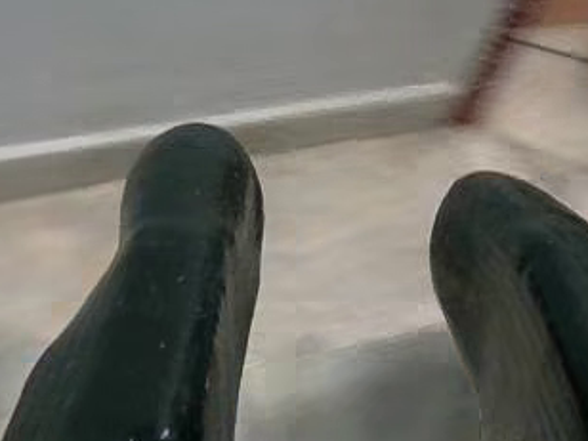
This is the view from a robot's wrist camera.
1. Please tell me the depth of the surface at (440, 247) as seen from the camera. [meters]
0.10 m.
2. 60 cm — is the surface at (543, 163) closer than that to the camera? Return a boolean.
False
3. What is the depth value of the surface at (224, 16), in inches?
35 in.
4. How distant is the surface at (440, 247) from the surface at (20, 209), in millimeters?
937 mm.
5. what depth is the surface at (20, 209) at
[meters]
0.97 m.
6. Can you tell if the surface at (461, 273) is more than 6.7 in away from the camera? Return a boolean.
False
